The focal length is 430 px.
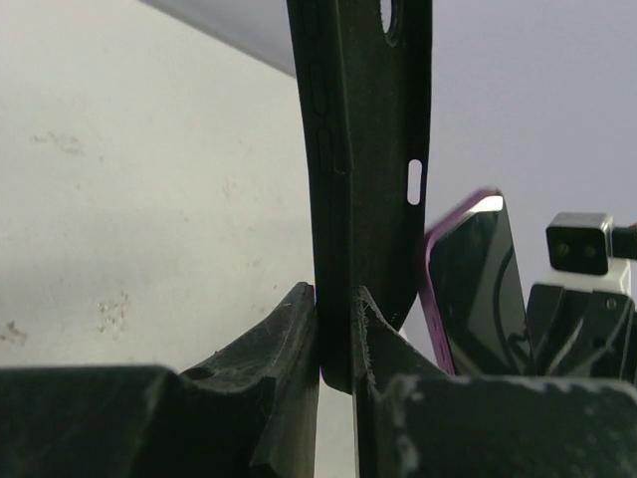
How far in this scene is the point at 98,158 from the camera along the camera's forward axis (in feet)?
1.25

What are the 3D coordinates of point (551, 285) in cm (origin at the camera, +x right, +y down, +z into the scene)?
(16.9, 3.3, 29.8)

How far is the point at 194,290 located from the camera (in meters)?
0.41

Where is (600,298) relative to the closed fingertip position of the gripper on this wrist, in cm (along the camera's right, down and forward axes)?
(18.1, 2.0, 12.1)

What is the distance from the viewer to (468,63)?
0.74m

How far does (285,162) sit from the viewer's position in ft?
2.13

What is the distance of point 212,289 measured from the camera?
0.43 metres

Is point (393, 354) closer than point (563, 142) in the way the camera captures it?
Yes

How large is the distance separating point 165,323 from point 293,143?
401mm

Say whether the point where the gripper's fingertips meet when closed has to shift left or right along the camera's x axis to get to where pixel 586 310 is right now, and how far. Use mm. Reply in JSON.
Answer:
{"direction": "right", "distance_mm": 170}

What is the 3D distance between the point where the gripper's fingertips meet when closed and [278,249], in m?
0.40

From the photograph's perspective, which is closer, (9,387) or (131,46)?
(9,387)

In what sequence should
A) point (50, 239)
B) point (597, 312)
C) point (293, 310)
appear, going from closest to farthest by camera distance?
1. point (293, 310)
2. point (597, 312)
3. point (50, 239)

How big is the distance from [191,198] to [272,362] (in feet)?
1.31

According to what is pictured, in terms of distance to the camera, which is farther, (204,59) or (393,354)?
(204,59)

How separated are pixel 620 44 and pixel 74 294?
0.79m

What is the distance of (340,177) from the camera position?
11.3cm

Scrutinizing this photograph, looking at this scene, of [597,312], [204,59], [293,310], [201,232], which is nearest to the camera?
[293,310]

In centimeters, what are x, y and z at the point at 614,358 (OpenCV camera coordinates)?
(18.7, 7.5, 25.5)

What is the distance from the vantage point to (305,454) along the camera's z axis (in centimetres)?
10.7

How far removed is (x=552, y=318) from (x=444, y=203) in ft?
1.67

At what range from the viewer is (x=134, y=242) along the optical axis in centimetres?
37.7

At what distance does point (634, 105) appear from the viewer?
626 millimetres

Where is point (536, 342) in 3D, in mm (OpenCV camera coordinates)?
(142, 67, 267)

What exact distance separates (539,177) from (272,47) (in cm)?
50.0

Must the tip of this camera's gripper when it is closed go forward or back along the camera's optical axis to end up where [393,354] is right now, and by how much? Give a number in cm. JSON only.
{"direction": "back", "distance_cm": 6.5}

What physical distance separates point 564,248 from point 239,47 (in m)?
0.59
